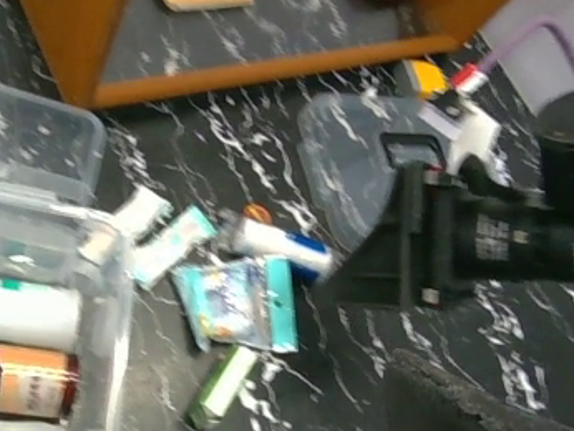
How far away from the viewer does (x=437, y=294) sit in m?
0.445

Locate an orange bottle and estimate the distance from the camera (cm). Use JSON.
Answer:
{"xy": [15, 378], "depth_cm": 38.2}

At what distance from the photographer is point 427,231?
450mm

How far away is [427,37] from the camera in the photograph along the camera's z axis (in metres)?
0.790

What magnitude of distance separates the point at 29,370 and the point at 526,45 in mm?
756

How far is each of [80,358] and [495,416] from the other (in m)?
0.368

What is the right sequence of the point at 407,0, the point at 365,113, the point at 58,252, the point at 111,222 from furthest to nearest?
1. the point at 407,0
2. the point at 365,113
3. the point at 58,252
4. the point at 111,222

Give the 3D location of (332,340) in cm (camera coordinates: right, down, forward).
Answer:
(3.8, 10.8, 56.3)

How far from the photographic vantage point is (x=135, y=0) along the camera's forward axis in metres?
0.647

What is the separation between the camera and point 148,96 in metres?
0.574

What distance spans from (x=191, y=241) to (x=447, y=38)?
1.441 feet

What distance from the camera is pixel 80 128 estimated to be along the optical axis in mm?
536

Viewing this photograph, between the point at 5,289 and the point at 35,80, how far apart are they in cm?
22.0

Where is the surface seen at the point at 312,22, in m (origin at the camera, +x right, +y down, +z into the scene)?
(0.026, -0.212, 0.752)

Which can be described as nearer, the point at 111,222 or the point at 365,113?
the point at 111,222

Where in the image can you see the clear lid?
[355, 179]

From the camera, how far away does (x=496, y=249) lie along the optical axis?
43.8cm

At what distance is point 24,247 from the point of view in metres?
0.406

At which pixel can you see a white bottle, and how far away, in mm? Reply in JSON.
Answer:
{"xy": [7, 312], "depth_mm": 402}

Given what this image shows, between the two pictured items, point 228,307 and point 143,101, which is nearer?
point 228,307
